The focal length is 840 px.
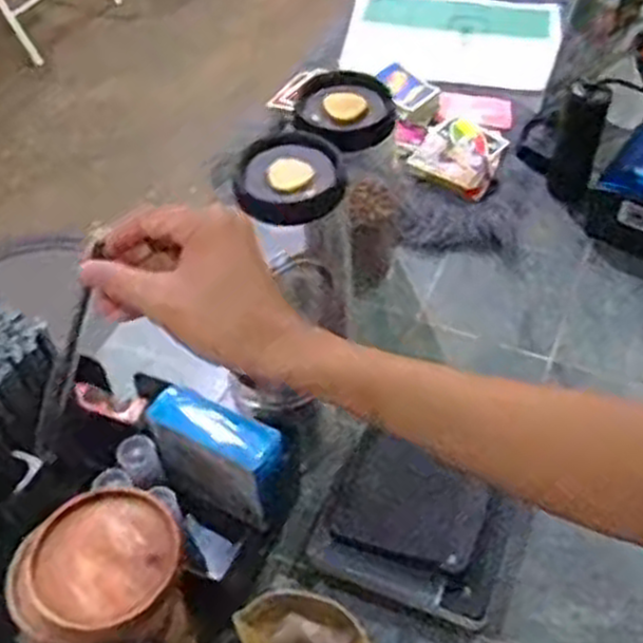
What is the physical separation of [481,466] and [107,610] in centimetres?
25.4

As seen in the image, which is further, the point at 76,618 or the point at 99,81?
the point at 99,81

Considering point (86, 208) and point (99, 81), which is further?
point (99, 81)

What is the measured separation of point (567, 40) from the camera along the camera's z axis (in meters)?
1.077

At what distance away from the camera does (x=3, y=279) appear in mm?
1249

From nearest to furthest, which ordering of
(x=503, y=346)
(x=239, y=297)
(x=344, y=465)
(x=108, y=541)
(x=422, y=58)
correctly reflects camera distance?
1. (x=239, y=297)
2. (x=108, y=541)
3. (x=344, y=465)
4. (x=503, y=346)
5. (x=422, y=58)

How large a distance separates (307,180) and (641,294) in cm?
42.1

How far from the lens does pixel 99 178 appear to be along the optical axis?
2.175m

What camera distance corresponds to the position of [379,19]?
1.266 metres

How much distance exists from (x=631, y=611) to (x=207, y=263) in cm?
45.5

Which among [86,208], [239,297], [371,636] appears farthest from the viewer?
[86,208]

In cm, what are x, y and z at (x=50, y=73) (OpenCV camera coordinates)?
(-82.9, -76.3, 263.3)

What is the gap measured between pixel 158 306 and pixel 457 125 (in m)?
0.662

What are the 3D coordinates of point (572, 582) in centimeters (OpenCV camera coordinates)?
(20.9, 21.6, 69.6)

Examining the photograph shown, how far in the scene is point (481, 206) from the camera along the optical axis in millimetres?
974

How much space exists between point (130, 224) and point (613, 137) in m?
0.735

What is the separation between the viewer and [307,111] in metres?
0.781

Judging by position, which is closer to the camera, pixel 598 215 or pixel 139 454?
pixel 139 454

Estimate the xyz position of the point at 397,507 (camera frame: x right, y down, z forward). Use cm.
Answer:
(6.9, 16.7, 76.4)

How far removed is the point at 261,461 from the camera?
692mm

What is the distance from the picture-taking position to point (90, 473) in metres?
0.721

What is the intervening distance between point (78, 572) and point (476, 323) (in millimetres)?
488

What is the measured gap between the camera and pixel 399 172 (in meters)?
0.986
